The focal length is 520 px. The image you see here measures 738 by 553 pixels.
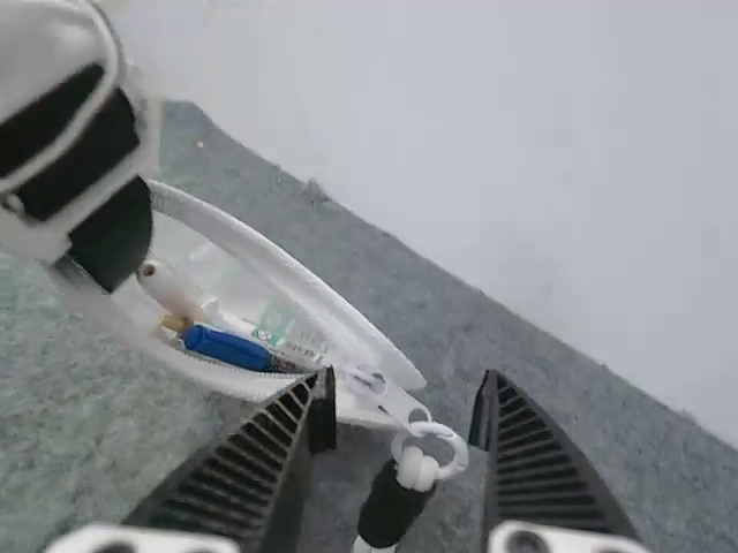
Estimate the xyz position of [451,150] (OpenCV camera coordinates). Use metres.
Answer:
(0.063, -0.112, 0.458)

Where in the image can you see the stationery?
(231, 347)

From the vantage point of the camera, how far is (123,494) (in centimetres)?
24.8

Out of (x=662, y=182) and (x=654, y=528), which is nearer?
(x=654, y=528)

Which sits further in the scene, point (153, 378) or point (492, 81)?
point (492, 81)

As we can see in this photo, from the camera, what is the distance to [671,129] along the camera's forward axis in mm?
355

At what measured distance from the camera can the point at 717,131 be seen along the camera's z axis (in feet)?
1.112

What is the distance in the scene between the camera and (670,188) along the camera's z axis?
36.5cm

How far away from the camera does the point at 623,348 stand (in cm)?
41.7

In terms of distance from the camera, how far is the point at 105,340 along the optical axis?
12.54 inches

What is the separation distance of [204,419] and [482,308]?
25.6 cm

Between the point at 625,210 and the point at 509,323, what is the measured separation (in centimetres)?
12.9

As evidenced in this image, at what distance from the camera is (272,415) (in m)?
0.107

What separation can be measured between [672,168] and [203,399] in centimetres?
34.3

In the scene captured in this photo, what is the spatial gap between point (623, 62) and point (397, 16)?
0.198 meters

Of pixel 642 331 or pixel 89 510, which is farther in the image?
pixel 642 331

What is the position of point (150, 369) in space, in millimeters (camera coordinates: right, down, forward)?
(-136, 55, 310)

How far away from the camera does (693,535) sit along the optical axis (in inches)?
12.37
